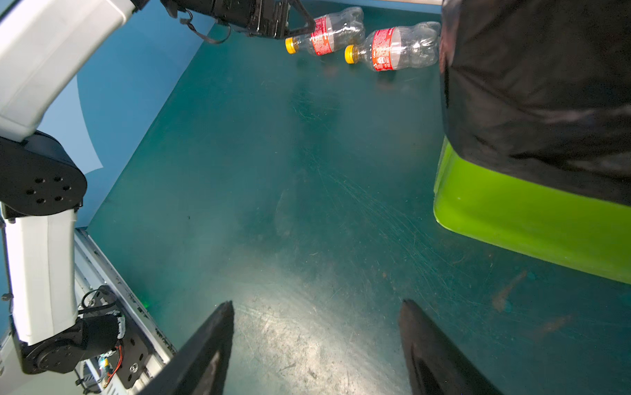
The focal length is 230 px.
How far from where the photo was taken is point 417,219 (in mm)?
349

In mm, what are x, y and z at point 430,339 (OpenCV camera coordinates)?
(36, 41, 76)

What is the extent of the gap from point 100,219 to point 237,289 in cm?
44.5

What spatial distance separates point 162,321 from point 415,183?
507 millimetres

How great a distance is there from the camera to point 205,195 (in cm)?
48.9

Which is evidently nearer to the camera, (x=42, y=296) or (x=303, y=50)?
(x=42, y=296)

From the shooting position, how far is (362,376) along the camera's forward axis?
0.327 meters

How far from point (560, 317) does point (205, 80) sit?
75.9 centimetres

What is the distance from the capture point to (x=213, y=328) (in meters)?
0.082

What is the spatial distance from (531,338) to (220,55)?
2.518 ft

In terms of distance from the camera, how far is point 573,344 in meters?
0.271

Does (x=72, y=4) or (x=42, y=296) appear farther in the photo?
(x=42, y=296)

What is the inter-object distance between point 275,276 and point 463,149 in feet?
1.141

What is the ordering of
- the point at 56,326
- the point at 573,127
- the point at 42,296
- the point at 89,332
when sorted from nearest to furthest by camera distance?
the point at 573,127, the point at 42,296, the point at 56,326, the point at 89,332

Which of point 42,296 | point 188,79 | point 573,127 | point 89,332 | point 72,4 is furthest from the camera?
point 188,79

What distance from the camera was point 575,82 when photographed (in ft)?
0.186

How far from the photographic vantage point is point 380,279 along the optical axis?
0.346 meters

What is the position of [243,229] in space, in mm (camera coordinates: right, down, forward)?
(-134, 55, 439)

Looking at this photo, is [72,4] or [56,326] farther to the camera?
[56,326]

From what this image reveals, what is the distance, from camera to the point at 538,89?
2.45 inches

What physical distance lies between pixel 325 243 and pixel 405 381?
19.1 centimetres

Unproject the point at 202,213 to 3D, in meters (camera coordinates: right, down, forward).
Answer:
(-0.231, 0.029, 0.479)

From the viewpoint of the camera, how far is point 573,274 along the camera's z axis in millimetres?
283
